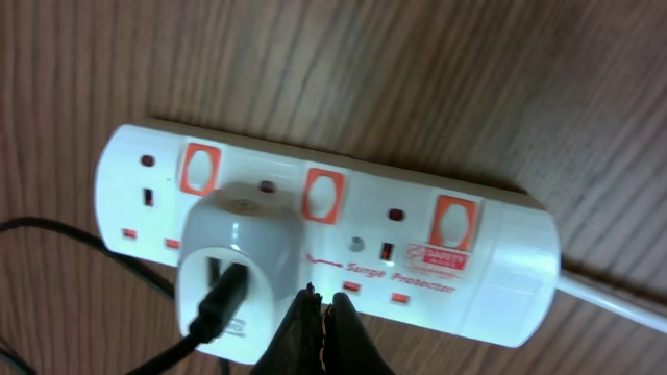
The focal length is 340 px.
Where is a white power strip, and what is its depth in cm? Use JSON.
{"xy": [434, 245], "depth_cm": 13.8}
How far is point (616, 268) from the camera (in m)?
0.157
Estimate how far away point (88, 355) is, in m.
0.234
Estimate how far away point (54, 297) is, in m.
0.220
